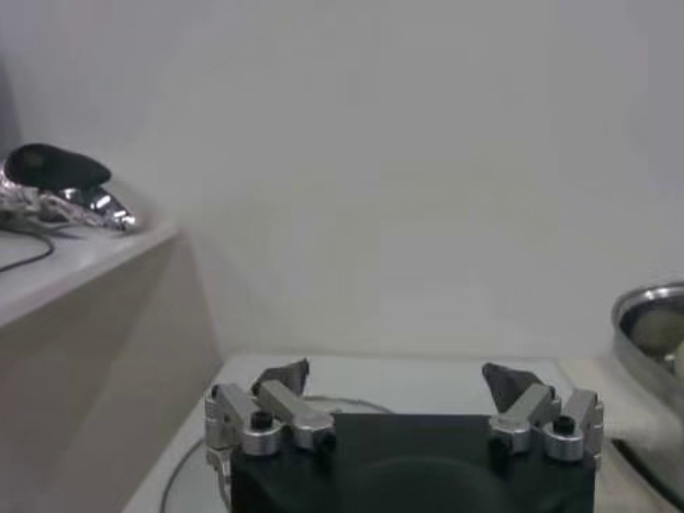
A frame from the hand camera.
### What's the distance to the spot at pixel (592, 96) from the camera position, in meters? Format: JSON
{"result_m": 0.556}

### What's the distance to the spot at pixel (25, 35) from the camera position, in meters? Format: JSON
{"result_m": 0.636}

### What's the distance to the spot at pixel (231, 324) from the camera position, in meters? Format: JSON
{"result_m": 0.724}

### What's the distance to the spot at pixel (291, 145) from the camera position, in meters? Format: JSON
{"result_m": 0.632}

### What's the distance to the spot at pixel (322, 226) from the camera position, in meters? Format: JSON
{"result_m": 0.661}

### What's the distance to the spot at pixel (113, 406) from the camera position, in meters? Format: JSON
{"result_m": 0.790}

